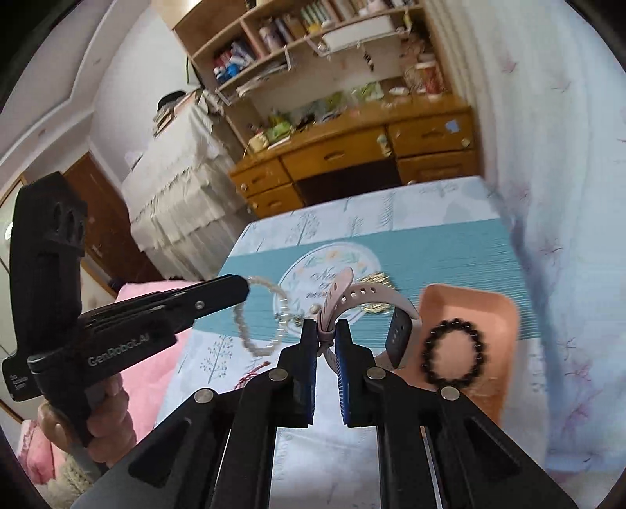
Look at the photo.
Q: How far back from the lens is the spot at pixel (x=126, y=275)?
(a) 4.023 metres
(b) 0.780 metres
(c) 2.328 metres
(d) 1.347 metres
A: c
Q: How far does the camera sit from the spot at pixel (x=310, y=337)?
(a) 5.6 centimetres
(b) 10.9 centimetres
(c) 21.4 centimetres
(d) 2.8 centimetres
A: b
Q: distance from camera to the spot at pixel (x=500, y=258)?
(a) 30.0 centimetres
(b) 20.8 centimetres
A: a
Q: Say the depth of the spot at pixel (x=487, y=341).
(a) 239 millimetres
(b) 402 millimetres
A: a
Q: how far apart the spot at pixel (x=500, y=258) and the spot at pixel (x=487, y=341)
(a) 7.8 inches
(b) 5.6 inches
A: b
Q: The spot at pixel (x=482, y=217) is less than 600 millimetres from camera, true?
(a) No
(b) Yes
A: b
